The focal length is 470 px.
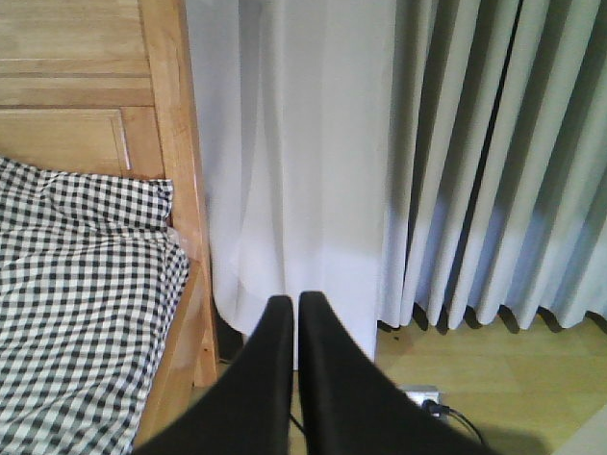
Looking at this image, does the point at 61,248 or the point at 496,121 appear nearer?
the point at 61,248

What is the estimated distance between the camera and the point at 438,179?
1167 mm

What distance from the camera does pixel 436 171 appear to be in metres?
1.16

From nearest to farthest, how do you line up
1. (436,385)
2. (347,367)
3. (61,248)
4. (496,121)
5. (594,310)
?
(347,367) < (61,248) < (496,121) < (436,385) < (594,310)

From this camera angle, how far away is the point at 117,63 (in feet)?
2.71

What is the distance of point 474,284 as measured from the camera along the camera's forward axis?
1391mm

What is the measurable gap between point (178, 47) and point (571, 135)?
92.8 cm

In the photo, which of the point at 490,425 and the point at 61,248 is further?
the point at 490,425

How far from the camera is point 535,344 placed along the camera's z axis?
1414 mm

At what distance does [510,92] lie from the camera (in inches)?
41.34

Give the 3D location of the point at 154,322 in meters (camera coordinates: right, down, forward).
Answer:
(-0.226, 0.144, 0.730)

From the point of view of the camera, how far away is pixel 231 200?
1.07 m

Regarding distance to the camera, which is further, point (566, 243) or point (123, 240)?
point (566, 243)

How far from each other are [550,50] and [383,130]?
41.7 centimetres

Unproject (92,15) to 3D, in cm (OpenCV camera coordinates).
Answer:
(-35.3, -35.5, 78.7)

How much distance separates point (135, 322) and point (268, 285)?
1.441ft

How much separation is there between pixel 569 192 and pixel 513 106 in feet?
0.96

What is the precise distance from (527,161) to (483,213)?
15.9 cm

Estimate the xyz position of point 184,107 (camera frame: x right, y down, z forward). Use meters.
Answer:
(-0.218, -0.220, 0.865)

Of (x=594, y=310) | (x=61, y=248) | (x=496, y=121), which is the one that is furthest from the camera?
(x=594, y=310)

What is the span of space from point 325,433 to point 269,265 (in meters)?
1.04

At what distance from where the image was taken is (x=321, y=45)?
931 mm

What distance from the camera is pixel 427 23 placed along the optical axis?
0.97 m
